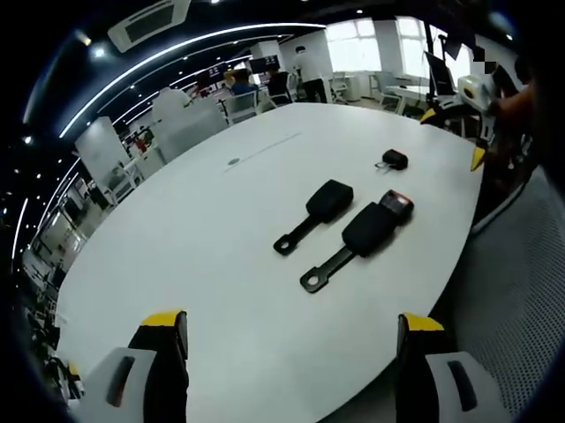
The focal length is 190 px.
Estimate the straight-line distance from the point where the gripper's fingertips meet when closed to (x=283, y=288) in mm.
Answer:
124

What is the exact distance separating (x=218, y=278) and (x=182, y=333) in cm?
20.1

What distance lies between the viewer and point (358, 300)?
201 millimetres

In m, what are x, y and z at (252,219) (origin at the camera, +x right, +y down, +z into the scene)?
(-0.071, -0.009, 0.341)

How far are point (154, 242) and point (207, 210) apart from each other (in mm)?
169

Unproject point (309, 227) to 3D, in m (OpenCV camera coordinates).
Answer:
(0.028, 0.005, 0.294)

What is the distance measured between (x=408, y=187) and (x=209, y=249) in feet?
1.29

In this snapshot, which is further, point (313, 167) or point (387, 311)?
point (313, 167)

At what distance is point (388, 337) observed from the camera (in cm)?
16.0

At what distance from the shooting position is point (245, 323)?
0.21 metres

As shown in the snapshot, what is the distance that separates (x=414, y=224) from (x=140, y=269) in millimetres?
559

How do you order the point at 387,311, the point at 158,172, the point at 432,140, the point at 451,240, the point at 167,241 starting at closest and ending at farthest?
the point at 387,311 → the point at 451,240 → the point at 167,241 → the point at 432,140 → the point at 158,172

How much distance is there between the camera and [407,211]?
9.56 inches

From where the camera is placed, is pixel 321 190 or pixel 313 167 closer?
pixel 321 190

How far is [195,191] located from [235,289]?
0.36m

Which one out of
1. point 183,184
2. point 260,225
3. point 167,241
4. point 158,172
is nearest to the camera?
point 260,225

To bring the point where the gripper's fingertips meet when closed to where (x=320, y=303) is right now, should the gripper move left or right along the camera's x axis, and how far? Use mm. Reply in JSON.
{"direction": "right", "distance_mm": 32}

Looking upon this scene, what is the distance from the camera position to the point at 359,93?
3.17 metres

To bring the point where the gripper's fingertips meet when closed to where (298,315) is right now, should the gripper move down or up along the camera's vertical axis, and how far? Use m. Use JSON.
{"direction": "down", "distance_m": 0.051}

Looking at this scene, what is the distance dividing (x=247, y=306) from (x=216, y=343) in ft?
0.23

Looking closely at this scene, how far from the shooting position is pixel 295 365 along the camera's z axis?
165mm

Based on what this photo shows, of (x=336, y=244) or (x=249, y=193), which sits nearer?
(x=336, y=244)

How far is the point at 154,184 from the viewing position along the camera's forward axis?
2.197 feet

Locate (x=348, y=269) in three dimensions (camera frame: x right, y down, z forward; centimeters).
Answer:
(7.4, 5.8, 23.4)

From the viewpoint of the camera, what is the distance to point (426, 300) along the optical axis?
0.17 metres

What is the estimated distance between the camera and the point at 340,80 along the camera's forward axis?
2948 mm

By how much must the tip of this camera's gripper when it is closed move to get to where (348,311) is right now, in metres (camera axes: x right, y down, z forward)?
(0.063, 0.043, 0.080)
